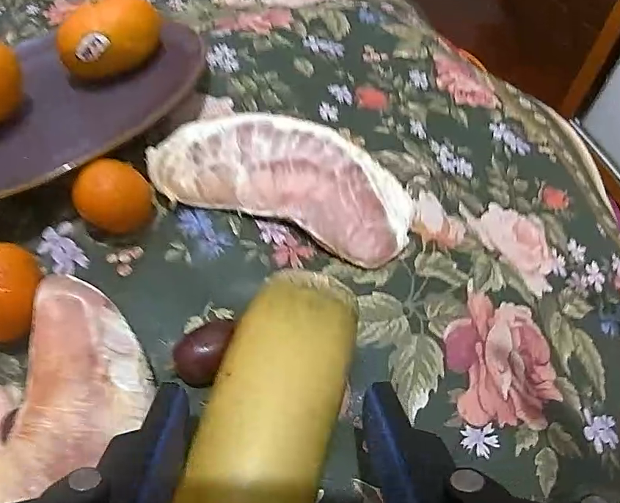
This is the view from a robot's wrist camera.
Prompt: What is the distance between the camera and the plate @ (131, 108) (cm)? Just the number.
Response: 20.7

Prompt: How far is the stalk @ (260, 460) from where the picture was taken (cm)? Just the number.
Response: 9.5

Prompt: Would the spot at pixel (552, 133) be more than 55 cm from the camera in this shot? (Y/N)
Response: N

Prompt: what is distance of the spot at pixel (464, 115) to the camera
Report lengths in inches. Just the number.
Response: 10.8

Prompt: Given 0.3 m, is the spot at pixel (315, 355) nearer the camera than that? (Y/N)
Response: Y

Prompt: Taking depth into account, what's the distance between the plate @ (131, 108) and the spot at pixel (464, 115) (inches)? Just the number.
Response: 8.0

